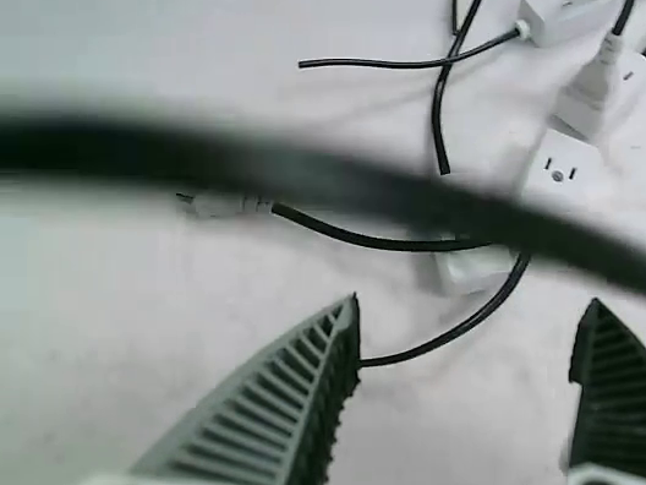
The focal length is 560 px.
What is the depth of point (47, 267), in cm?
23.9
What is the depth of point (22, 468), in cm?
21.2
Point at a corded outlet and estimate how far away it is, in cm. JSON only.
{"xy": [556, 12], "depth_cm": 27.6}
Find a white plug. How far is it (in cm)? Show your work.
Location: (605, 88)
Endpoints: (572, 127), (632, 52)
Apparent size = sqrt((632 - 572)**2 + (127 - 52)**2) = 96 px
Physical size ~ 4.6 cm
Depth = focal length * physical size / apparent size = 560 * 4.6 / 96 = 26.8 cm
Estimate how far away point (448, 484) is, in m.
0.206
